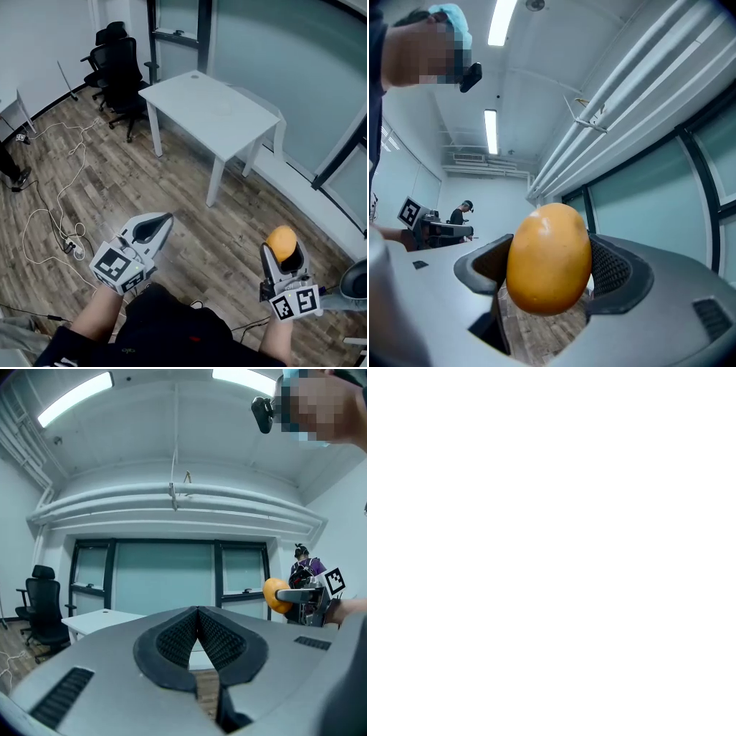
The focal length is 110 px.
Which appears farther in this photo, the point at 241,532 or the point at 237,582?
the point at 237,582

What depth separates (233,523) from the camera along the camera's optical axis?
153.9 centimetres

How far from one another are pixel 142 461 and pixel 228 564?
247.3cm

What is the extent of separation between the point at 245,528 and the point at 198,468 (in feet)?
4.401

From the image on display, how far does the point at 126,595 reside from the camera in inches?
64.00

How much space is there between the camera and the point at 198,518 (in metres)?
1.521

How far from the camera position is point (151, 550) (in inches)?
69.96

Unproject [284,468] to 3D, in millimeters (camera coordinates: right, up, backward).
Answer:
(2186, 1895, -1494)

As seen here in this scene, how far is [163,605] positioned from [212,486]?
1.690 m

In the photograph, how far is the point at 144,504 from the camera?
4.083ft

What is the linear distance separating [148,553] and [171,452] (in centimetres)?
187.5

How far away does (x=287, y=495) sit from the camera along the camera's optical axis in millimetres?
1638

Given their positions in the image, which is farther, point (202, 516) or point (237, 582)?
point (237, 582)

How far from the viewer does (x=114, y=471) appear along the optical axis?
168.6 centimetres

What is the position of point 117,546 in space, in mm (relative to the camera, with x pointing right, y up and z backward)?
(-1147, 100, -1806)

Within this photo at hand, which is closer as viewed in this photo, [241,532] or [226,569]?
[241,532]

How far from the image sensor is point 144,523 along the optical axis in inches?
59.58

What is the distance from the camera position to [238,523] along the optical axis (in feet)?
5.024

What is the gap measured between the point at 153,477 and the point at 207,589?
2.045m

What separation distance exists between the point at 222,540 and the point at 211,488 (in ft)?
3.039

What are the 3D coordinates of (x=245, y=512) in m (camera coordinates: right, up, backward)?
(0.798, 0.530, -1.249)
